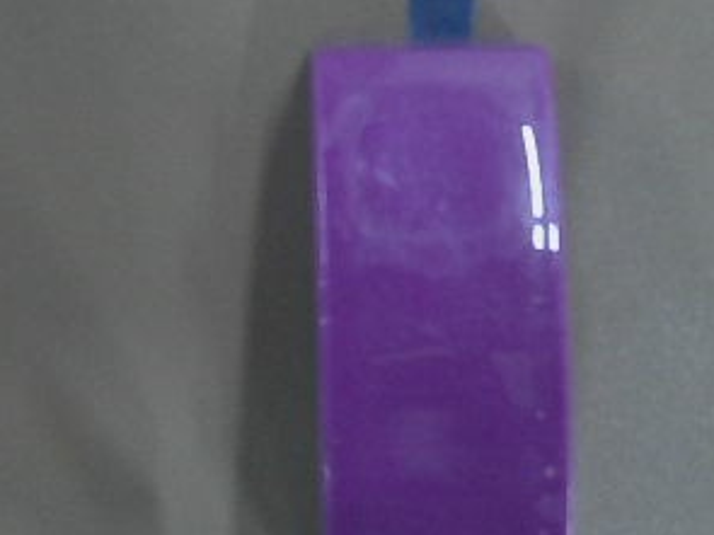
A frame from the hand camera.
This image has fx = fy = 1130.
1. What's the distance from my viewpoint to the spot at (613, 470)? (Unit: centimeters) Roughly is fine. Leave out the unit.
18
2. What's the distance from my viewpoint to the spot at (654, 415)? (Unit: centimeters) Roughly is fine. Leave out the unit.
18
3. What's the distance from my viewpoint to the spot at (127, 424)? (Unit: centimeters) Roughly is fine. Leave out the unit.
17
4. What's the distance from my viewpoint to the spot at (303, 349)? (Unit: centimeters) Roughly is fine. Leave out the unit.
17
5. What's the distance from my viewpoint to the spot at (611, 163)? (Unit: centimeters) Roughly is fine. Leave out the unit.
17
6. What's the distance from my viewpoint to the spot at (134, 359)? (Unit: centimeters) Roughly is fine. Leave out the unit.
17
